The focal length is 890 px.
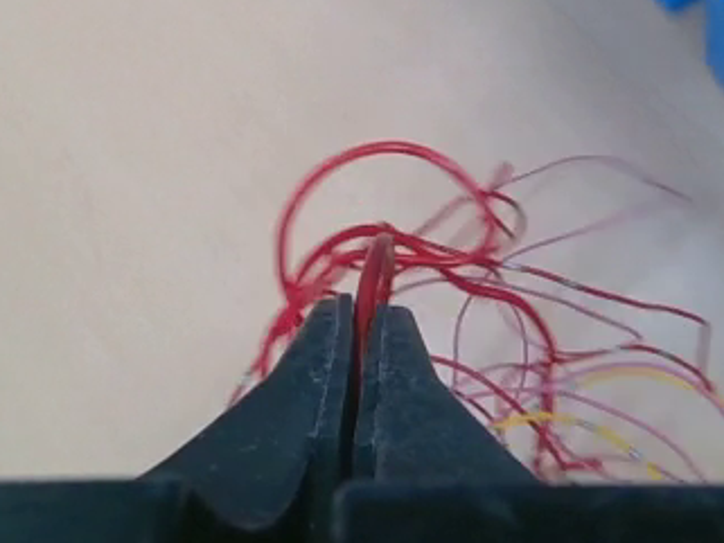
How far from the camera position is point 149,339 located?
403mm

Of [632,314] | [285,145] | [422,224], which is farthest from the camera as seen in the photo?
[285,145]

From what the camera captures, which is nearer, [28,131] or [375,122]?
[375,122]

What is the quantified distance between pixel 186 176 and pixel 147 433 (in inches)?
4.61

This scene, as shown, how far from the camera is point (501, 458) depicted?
3.24 inches

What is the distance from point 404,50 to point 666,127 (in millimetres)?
119

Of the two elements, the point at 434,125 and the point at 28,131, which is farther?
the point at 28,131

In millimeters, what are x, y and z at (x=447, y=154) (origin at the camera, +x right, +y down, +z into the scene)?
(37, -50, 372)

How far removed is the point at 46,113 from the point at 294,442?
1.321ft

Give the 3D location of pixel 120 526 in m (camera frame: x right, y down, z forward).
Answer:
(-0.009, 0.010, 0.035)

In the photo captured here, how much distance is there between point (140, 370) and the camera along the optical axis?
15.83 inches

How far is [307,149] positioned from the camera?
1.296ft

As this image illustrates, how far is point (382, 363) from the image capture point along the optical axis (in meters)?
0.112

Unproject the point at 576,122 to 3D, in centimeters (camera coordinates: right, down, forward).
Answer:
(8.8, -6.1, 35.6)

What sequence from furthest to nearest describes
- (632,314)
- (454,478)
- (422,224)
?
(422,224), (632,314), (454,478)

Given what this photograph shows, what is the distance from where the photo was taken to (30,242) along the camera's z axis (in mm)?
436

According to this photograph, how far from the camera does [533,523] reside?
0.110 feet

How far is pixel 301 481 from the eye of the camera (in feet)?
0.255

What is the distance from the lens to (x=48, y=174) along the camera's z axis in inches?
17.34

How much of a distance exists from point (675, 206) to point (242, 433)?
0.928ft

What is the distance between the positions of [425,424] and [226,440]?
2.0 cm

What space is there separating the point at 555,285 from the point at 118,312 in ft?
0.654

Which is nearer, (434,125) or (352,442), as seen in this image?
(352,442)
